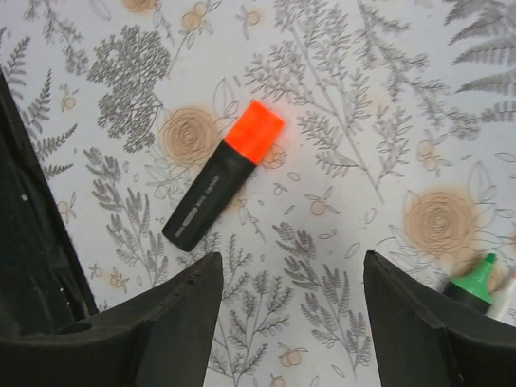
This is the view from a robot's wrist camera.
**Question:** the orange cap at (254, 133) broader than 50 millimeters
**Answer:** No.

